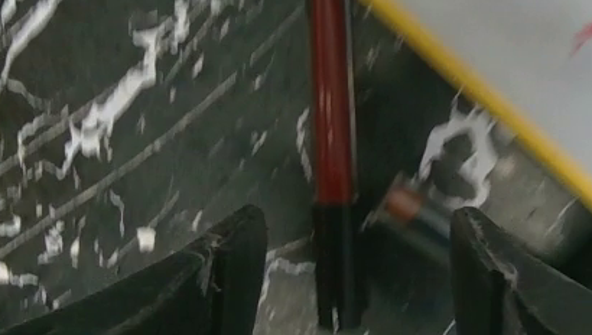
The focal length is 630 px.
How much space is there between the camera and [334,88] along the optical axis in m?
0.182

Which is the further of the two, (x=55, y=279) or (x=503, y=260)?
(x=55, y=279)

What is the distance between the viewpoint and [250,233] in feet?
0.438

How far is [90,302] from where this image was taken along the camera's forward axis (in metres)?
0.094

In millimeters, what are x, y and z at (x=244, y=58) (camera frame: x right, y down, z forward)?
(-15, -33, 194)

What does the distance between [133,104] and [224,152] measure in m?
0.032

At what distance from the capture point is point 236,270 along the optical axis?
119 mm

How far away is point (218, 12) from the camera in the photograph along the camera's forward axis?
7.64 inches

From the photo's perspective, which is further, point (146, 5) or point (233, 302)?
point (146, 5)

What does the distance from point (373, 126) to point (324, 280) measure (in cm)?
4.9

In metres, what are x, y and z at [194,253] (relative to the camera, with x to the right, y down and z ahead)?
(-0.017, 0.015, 0.114)

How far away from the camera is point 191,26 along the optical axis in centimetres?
19.6

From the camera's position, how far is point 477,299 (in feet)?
0.318

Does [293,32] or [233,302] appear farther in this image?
[293,32]

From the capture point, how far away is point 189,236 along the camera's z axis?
20.4cm

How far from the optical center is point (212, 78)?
0.645 ft

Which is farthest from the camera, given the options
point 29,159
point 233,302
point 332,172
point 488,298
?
point 29,159

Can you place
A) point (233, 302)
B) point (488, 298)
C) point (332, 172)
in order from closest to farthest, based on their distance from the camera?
1. point (488, 298)
2. point (233, 302)
3. point (332, 172)

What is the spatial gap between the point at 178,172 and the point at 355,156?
0.056 meters

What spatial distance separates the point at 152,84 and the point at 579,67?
0.417 feet

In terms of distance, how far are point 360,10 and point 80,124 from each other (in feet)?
0.309

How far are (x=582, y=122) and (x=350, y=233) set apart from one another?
0.076 m

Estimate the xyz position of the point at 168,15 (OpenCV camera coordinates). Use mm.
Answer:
(-38, -47, 197)
